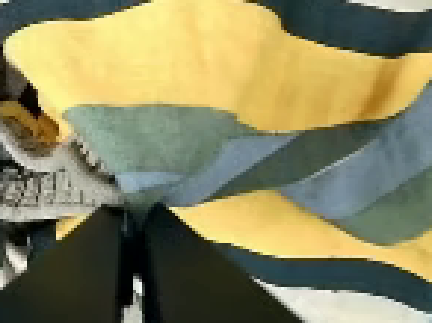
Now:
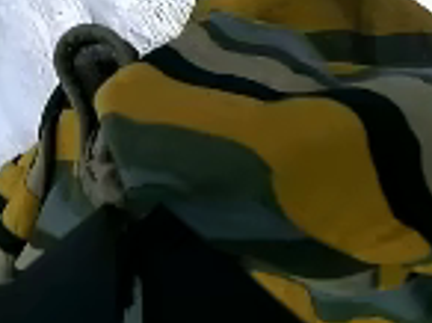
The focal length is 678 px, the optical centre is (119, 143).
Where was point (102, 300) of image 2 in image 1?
on the gripper
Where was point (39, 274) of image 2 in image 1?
on the gripper
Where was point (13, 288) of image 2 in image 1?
on the gripper
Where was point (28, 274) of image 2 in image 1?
on the gripper
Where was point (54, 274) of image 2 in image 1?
on the gripper
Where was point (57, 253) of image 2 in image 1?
on the gripper
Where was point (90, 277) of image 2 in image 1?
on the gripper
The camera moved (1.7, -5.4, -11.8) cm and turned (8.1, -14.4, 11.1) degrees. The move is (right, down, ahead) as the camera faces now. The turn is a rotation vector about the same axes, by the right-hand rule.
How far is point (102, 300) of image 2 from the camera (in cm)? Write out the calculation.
In image 1: it moves with the camera, so can't triangulate
Estimated depth ≈ 11.0 cm
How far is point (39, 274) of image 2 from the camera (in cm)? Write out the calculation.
In image 1: it moves with the camera, so can't triangulate
Estimated depth ≈ 11.7 cm
